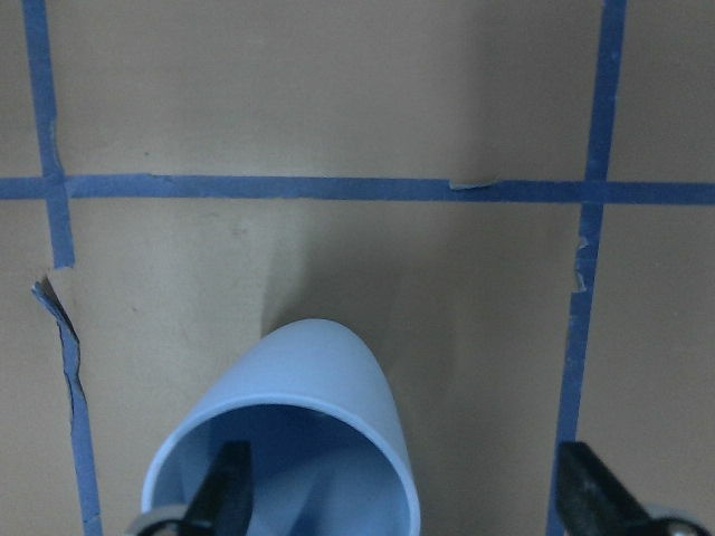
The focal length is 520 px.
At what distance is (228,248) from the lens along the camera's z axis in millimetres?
234

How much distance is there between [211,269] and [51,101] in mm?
98

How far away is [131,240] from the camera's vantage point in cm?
23.4

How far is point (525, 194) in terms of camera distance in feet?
0.746

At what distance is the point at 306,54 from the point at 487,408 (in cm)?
18.1

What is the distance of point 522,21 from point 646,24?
0.051 metres

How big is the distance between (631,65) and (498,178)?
7.0cm

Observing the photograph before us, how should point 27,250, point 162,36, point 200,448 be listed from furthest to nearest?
point 27,250
point 162,36
point 200,448

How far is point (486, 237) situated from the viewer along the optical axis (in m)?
0.232

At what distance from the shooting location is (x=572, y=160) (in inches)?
8.83

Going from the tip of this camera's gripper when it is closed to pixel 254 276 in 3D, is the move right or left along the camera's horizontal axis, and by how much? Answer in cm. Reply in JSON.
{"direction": "left", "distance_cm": 6.1}

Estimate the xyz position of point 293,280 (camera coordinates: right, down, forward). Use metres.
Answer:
(-0.031, 0.005, 0.237)

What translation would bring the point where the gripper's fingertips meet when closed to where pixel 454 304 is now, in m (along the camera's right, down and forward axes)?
(0.031, -0.042, 0.079)

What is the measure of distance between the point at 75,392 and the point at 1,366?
3.7 centimetres

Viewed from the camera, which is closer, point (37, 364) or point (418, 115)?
point (418, 115)

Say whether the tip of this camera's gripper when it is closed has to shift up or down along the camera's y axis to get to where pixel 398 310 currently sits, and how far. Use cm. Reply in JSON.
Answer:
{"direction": "up", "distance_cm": 3.9}

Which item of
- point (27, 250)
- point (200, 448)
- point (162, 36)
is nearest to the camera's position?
point (200, 448)

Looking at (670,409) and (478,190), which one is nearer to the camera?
(478,190)

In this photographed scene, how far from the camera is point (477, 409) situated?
251mm

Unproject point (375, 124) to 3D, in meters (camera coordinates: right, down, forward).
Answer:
(0.007, -0.062, 0.222)

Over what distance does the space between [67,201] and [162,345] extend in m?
0.077

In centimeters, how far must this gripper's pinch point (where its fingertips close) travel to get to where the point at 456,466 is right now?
11.1

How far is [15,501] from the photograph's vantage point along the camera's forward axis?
0.265 metres

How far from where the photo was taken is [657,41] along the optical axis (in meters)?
0.214

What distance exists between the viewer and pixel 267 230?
232mm

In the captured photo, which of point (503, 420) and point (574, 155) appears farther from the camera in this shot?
point (503, 420)

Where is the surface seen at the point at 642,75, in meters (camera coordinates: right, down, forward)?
(0.118, -0.082, 0.217)
